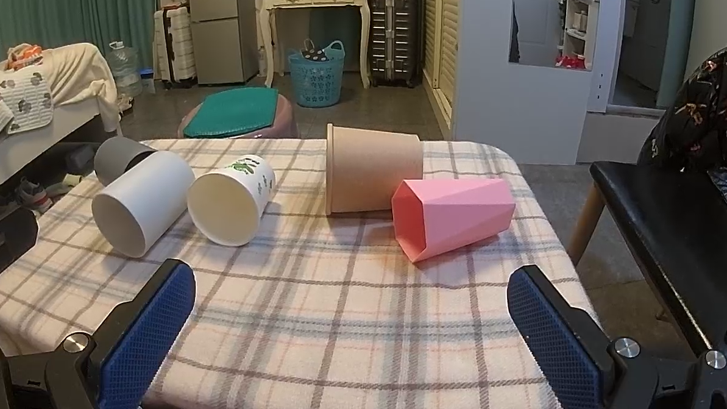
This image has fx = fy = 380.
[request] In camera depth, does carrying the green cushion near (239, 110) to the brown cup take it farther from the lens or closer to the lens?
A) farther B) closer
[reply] B
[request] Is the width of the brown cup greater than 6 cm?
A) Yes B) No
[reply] A
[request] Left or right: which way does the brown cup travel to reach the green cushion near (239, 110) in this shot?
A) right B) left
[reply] B
